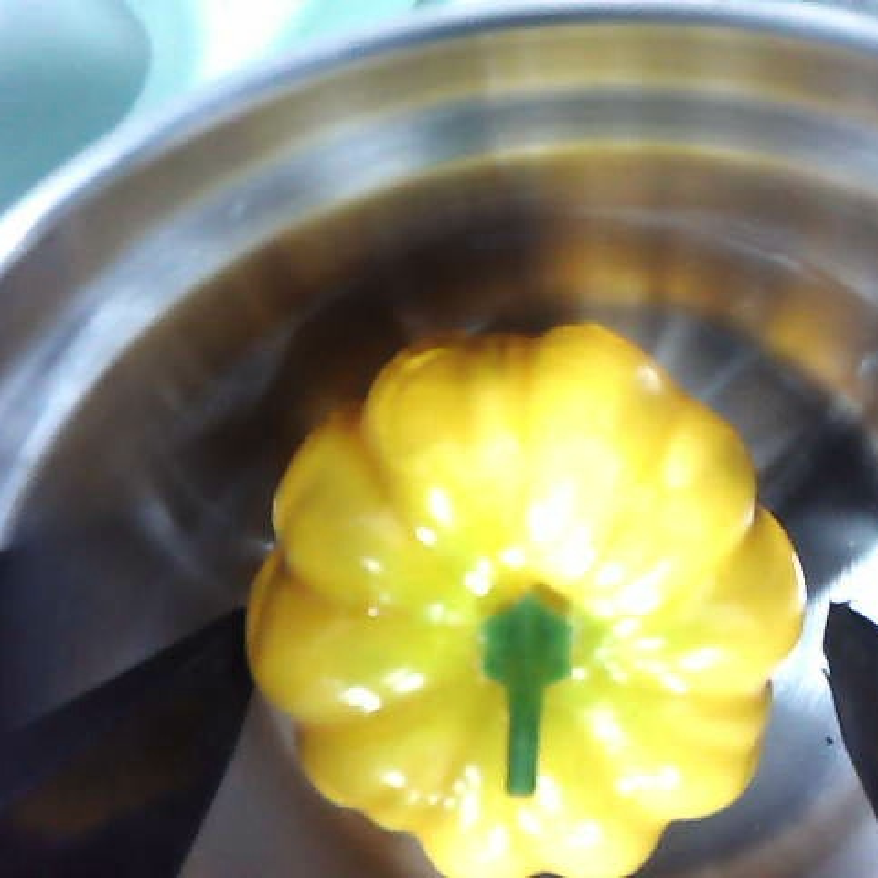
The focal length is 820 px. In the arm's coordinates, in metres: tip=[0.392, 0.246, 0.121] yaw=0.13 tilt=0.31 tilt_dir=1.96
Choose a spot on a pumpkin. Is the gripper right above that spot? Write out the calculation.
Pumpkin: at (525, 586)
Spot straight below the gripper: (546, 634)
Error right in the picture ≈ -0.001 m
Error up in the picture ≈ 0.013 m
Picture right, in the arm's axes = (cos(yaw), sin(yaw)) = (cos(0.13), sin(0.13)) = (0.992, 0.130)
Picture up, in the arm's axes = (-sin(yaw), cos(yaw)) = (-0.130, 0.992)
Move = error right × picture right + error up × picture up = -0.001 × (0.992, 0.130) + 0.013 × (-0.130, 0.992) = (-0.003, 0.013) m
Goal = tip + move = (0.392, 0.246) + (-0.003, 0.013) = (0.389, 0.259) m
Distance to move = √((-0.003)² + 0.013²) = 0.013 m
Lined up (within 0.02 m)? 0.013 < 0.02, so yes
